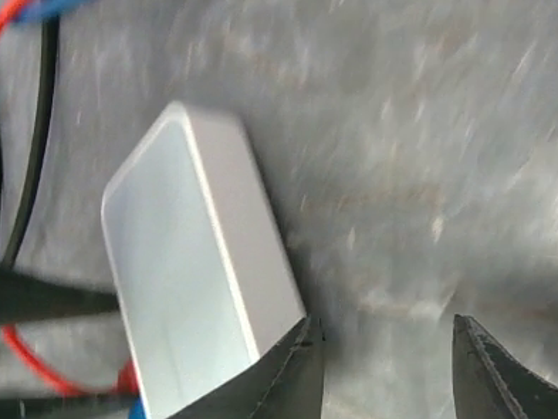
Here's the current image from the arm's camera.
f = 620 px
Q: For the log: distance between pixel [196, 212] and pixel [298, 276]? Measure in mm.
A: About 39 mm
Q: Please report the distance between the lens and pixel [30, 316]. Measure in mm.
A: About 258 mm
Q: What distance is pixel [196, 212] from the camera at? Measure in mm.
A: About 200 mm
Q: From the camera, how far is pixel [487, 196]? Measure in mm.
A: About 150 mm
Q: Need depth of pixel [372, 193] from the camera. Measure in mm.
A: About 180 mm
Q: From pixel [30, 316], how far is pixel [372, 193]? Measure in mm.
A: About 153 mm
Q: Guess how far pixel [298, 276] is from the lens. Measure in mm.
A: About 208 mm
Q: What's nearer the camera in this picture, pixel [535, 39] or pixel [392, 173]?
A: Pixel [535, 39]
